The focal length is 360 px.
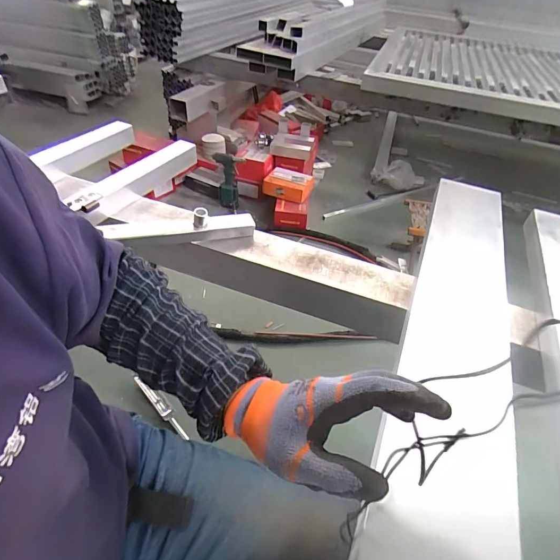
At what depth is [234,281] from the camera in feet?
2.496

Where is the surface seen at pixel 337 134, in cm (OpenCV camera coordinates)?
(39.5, -100.0, 245.0)

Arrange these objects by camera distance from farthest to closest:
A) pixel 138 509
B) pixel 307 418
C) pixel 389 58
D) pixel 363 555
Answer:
pixel 389 58, pixel 138 509, pixel 363 555, pixel 307 418

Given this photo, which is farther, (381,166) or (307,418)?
(381,166)

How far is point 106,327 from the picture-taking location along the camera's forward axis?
376 mm

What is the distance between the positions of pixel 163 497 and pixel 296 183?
1406 mm

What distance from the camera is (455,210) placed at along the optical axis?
0.800 meters

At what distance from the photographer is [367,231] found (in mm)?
1659

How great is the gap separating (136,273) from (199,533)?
0.301 meters

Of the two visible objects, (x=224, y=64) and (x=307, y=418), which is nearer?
(x=307, y=418)

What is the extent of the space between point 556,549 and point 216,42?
248.8 centimetres

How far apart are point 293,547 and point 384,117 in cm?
268.2

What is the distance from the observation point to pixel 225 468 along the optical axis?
0.459 m

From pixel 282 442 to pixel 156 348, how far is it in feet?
0.528

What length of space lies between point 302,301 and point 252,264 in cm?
12.4

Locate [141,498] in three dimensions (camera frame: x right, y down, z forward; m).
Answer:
(-0.157, 0.248, 0.415)

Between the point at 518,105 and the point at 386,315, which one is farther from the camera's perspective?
the point at 518,105

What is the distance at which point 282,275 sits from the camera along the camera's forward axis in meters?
0.705

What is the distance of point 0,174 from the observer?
20.4 cm

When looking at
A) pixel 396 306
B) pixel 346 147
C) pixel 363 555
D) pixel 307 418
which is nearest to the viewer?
pixel 307 418

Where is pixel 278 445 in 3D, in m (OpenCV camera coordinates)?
(0.000, 0.129, 0.281)

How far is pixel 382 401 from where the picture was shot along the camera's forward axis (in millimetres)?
271

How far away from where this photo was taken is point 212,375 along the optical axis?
329 millimetres
